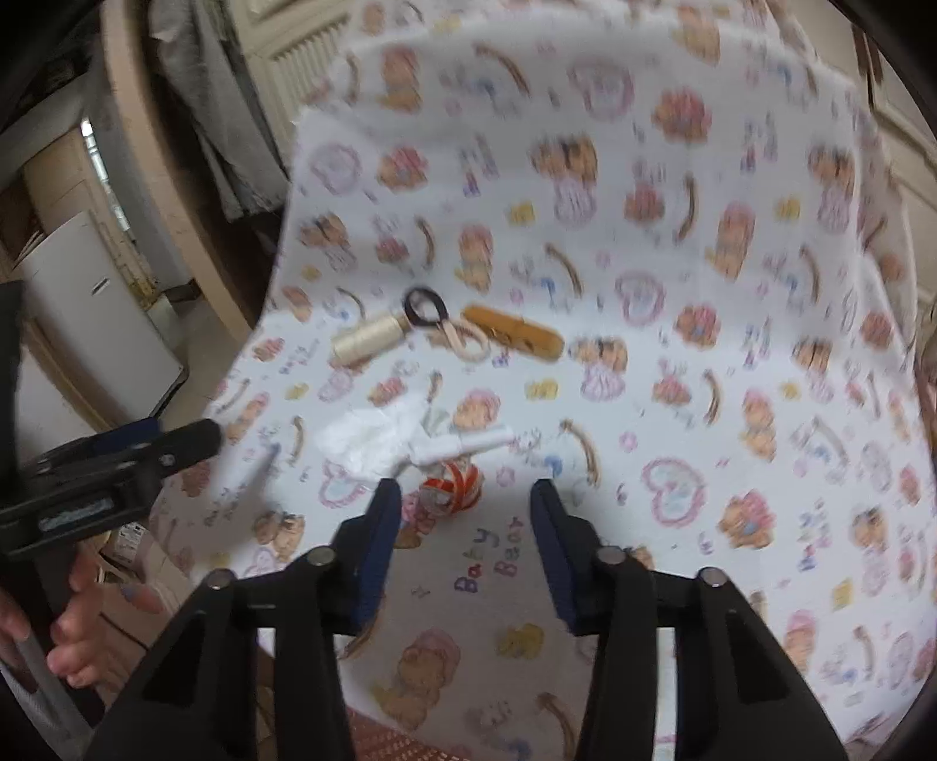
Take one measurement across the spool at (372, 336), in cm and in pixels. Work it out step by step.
True span ≈ 5.6 cm
Edges: (333, 354), (409, 321)
Span in pixels = √((409 − 333)² + (354 − 321)²) = 83 px
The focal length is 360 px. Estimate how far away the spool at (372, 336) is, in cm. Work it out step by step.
Distance from the camera = focal length × true span / span in pixels = 360 × 5.6 / 83 = 24.3 cm
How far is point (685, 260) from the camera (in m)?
0.172
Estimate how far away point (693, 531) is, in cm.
12.7
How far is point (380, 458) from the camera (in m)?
0.165
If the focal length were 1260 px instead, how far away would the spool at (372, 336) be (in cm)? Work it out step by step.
Distance from the camera = focal length × true span / span in pixels = 1260 × 5.6 / 83 = 85.0 cm
